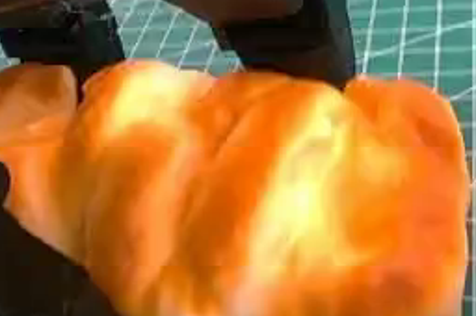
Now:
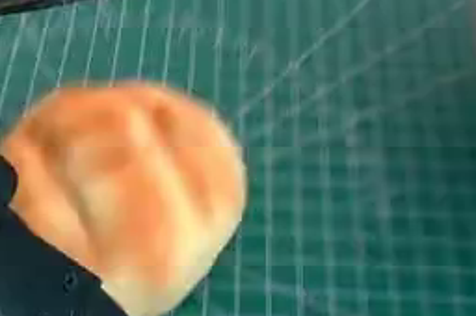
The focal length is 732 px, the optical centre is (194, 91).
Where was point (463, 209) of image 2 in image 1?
out of view
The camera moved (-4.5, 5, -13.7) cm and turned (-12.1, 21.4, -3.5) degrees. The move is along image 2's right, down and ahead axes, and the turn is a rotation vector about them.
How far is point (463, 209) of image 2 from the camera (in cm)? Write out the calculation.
Match in image 1: out of view, so can't triangulate
Depth by eye ≈ 24.1 cm
